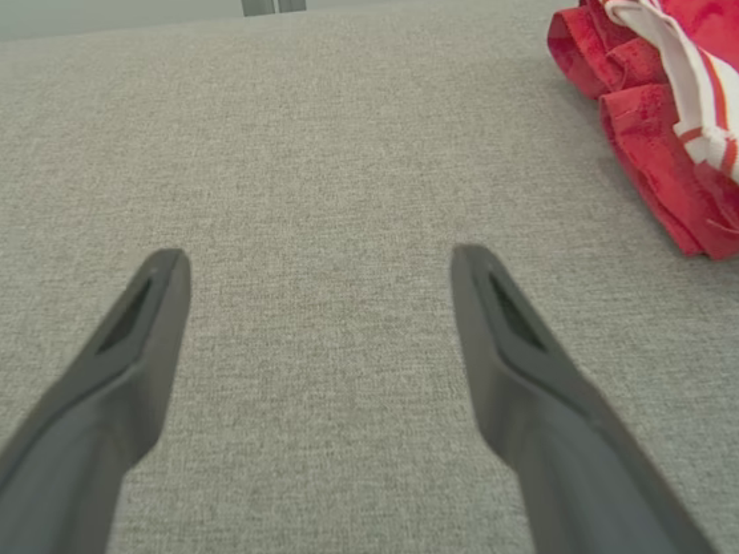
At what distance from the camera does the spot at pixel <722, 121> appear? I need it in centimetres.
21 cm
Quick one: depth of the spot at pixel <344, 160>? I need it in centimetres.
28 cm
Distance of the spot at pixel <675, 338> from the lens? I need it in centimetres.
22 cm
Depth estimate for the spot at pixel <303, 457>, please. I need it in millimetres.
191 mm
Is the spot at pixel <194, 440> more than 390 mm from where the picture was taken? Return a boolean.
false
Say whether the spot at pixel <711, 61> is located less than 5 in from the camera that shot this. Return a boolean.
false
